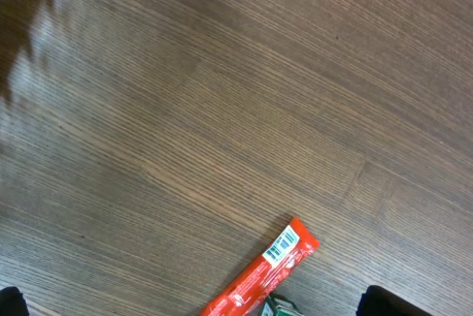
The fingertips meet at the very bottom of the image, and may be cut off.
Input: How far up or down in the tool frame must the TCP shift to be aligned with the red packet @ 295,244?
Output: Down 0.088 m.
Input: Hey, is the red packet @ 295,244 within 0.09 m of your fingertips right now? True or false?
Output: False.
